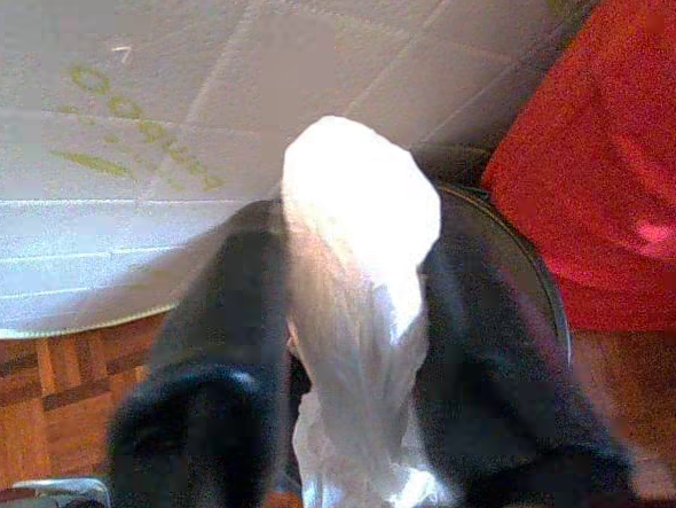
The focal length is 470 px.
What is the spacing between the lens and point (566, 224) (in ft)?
1.038

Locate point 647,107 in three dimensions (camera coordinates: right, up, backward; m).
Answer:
(0.133, 0.063, -0.197)

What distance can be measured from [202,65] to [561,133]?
0.665ft

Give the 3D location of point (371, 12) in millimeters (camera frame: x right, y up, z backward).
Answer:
(17, 125, -235)

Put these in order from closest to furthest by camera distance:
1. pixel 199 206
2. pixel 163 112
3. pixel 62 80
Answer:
1. pixel 62 80
2. pixel 163 112
3. pixel 199 206

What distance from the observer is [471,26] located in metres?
0.271

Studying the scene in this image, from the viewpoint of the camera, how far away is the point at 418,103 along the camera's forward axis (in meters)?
0.338

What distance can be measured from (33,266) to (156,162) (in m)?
0.191

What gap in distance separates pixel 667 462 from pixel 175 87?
27.16 inches

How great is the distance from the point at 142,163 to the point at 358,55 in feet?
0.516

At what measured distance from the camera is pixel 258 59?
9.56 inches

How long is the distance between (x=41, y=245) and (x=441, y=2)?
0.347 meters

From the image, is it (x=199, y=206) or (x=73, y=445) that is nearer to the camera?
(x=199, y=206)

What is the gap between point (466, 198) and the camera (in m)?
0.391

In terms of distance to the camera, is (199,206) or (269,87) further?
(199,206)

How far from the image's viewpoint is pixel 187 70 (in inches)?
9.27

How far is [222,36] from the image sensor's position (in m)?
0.221

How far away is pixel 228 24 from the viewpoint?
0.705 feet

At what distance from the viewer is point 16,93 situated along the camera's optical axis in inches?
8.51

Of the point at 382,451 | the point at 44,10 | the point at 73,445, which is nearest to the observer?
the point at 382,451

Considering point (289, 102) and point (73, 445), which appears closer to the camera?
point (289, 102)

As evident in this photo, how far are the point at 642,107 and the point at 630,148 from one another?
2.7 cm

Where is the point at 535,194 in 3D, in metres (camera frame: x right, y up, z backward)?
(0.139, 0.042, -0.324)
